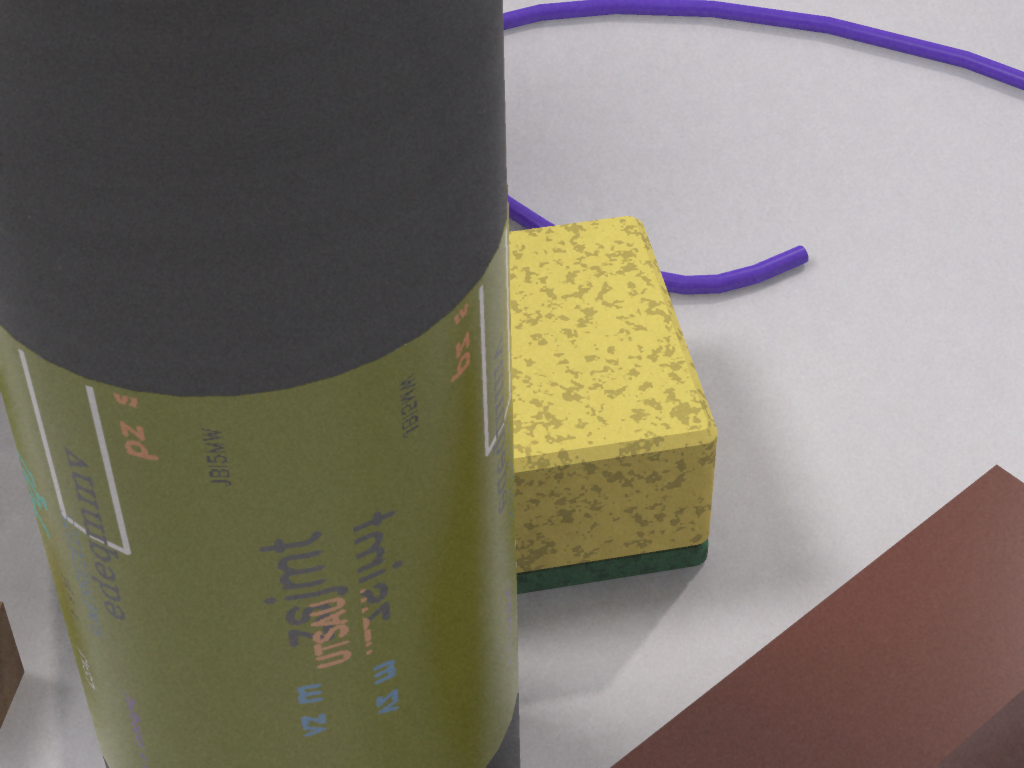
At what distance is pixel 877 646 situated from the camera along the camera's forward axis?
0.371 m

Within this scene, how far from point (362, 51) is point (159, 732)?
131mm

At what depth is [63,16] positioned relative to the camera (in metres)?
0.227

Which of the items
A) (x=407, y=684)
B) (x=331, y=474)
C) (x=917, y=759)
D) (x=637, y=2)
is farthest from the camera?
(x=637, y=2)

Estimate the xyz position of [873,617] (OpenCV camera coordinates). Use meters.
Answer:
(0.067, 0.043, 0.376)

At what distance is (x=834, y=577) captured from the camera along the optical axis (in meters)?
0.428

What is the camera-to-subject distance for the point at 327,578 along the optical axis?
0.287 m

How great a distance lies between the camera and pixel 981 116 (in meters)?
0.537

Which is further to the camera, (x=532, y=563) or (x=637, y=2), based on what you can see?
(x=637, y=2)

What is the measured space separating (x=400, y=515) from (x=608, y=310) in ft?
0.494

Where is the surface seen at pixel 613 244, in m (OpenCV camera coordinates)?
(0.022, -0.030, 0.442)

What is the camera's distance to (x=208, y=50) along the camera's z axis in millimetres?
227

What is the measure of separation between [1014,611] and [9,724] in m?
0.197

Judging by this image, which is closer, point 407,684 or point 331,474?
point 331,474

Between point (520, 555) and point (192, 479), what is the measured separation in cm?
15.5

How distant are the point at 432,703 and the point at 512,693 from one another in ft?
0.112

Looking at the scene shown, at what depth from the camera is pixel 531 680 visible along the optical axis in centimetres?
41.0

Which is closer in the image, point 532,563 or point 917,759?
point 917,759

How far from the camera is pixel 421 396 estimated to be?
0.895 ft

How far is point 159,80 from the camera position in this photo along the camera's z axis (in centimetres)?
22.8

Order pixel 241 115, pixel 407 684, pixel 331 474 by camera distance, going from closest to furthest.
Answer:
pixel 241 115, pixel 331 474, pixel 407 684

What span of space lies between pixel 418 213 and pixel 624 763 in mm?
139

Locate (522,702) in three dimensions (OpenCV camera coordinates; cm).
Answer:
(0.2, 6.4, 40.6)
